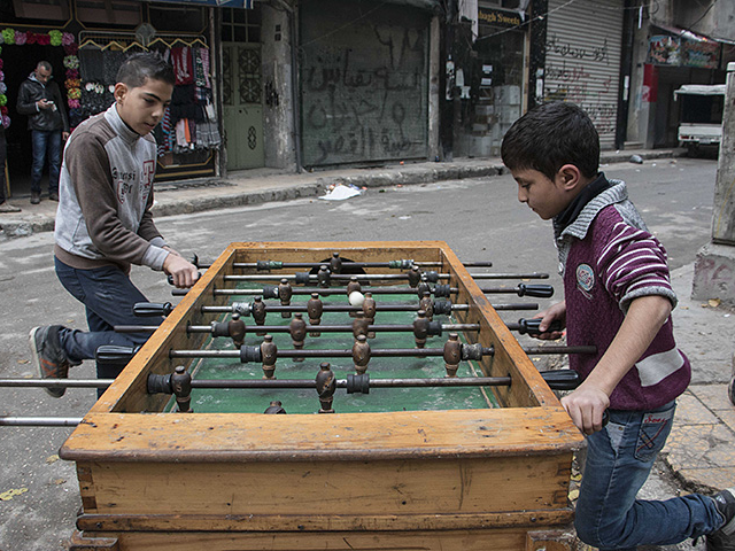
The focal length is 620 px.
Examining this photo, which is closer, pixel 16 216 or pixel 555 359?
pixel 555 359

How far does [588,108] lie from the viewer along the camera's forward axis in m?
19.2

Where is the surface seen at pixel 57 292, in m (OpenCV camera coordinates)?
(-2.96, 0.16, 5.90)

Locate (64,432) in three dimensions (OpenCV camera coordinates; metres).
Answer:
(-1.73, 0.90, 3.53)

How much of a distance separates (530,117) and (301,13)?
1183cm

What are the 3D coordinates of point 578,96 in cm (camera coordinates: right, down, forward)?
(635, -538, 1873)

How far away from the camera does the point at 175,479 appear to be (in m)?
1.39

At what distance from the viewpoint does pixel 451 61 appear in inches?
607

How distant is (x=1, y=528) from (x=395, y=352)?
2.01 m

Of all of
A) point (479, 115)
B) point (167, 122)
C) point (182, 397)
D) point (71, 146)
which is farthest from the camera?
point (479, 115)

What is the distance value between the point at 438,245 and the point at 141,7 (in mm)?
9292

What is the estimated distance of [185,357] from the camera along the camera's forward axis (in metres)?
2.18

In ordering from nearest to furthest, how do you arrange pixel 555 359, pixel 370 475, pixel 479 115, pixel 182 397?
1. pixel 370 475
2. pixel 182 397
3. pixel 555 359
4. pixel 479 115

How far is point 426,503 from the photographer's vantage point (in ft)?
4.70

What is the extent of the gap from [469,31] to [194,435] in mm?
16061

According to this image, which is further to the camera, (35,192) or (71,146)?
(35,192)

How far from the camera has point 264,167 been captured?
1383 cm

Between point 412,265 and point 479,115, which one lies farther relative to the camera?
point 479,115

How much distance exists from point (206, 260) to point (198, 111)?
5.67m

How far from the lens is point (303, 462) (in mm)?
1376

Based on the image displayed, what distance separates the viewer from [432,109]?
15469 mm

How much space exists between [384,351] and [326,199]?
30.1 feet

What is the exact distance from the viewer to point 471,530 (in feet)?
4.84
